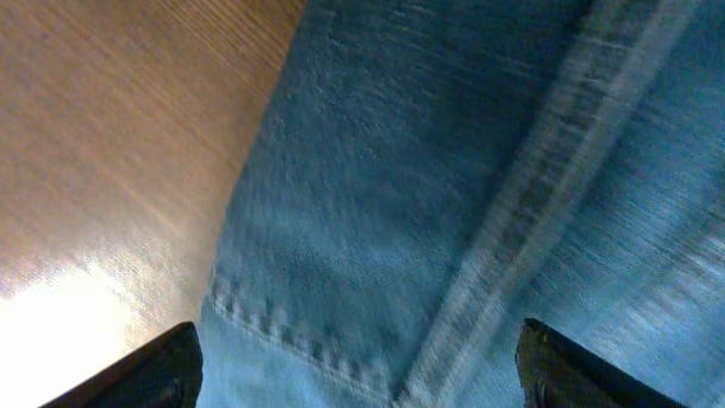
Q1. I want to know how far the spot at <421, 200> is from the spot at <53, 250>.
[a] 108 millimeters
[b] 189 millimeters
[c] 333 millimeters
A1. b

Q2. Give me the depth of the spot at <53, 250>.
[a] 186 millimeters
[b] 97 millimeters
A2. a

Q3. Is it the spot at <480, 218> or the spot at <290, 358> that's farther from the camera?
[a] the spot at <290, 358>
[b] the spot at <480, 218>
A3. a

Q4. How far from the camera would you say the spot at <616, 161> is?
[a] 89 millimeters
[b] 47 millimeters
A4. a

